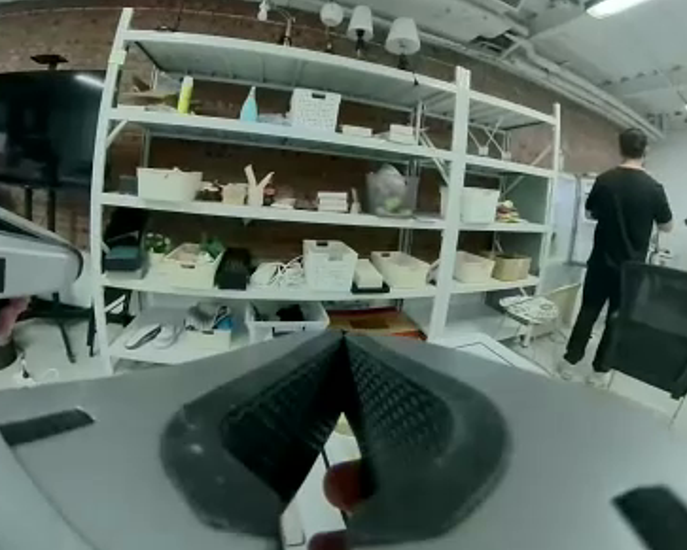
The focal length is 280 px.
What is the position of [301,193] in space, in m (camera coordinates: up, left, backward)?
(0.595, 0.313, -2.043)

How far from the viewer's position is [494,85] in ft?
7.066

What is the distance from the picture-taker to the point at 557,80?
6.626ft

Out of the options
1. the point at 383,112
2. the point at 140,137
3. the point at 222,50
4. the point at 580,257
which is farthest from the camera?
the point at 580,257

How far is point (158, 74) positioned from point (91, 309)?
1607 mm

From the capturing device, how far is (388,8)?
151.0 centimetres

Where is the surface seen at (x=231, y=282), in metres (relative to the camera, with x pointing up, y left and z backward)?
(-0.055, 0.569, -1.438)

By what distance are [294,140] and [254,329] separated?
1117 mm

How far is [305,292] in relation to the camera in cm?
155.8

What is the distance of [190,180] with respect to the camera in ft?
4.195

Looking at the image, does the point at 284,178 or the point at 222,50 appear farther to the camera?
the point at 284,178

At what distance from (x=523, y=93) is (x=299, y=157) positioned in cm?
243.9

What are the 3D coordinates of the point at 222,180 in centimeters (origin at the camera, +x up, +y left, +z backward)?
(64.3, 87.6, -186.3)

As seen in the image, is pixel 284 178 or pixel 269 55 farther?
pixel 284 178

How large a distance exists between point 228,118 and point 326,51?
0.918 meters

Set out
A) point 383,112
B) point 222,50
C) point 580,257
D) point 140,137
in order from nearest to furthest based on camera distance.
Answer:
1. point 222,50
2. point 140,137
3. point 383,112
4. point 580,257

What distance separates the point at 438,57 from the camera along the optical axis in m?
1.933

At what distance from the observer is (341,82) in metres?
1.525

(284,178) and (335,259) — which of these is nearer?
(335,259)

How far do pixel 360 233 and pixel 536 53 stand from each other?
90.15 inches

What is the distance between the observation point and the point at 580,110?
99.26 inches

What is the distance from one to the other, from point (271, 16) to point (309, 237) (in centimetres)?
176.3

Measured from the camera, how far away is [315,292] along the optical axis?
5.151ft
